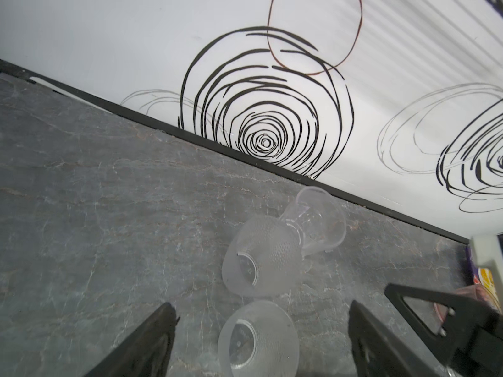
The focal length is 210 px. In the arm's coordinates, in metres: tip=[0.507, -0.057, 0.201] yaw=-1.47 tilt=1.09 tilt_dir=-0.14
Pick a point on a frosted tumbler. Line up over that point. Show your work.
Frosted tumbler: pixel (257, 338)
Where the gripper would land: (189, 329)
Gap right in the image: about 0.084 m
Gap up in the image: about -0.008 m
Image right, in the arm's axes = (cos(yaw), sin(yaw)) = (cos(-1.47), sin(-1.47)) = (0.101, -0.995)
Image up, in the arm's axes = (-sin(yaw), cos(yaw)) = (0.995, 0.101)
Move = gap right * image right + gap up * image up = 0.084 * (0.101, -0.995) + (-0.008) * (0.995, 0.101) = (0.001, -0.084) m
Target = tip + move = (0.507, -0.057) + (0.001, -0.084) = (0.508, -0.141) m
Length of the move = sqrt(0.001^2 + (-0.084)^2) = 0.084 m
Already lined up (within 0.02 m)? 0.084 >= 0.02, so no
